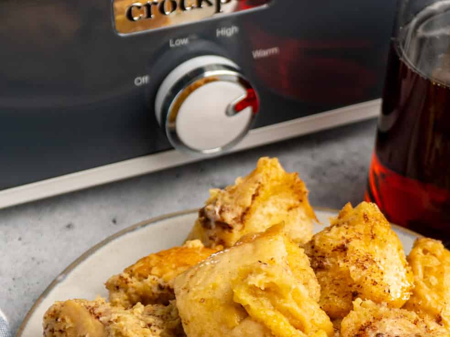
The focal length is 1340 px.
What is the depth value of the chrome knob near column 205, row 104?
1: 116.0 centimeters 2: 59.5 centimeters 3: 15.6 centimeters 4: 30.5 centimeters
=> 2
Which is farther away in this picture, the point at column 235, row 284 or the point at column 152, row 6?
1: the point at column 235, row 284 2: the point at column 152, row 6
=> 2
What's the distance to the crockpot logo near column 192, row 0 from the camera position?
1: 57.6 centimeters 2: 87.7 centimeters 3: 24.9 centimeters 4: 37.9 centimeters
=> 1
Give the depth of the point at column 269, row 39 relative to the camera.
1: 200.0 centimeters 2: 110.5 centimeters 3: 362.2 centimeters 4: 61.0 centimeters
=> 4
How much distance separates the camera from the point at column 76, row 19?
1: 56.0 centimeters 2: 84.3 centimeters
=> 1
